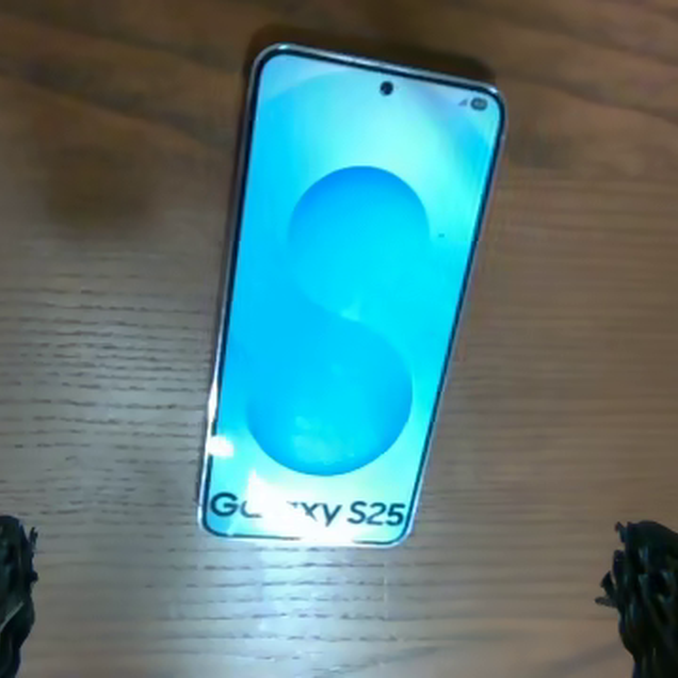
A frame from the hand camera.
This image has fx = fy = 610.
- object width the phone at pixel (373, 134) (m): 0.07
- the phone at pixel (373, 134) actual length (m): 0.14
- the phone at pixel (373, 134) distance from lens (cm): 16
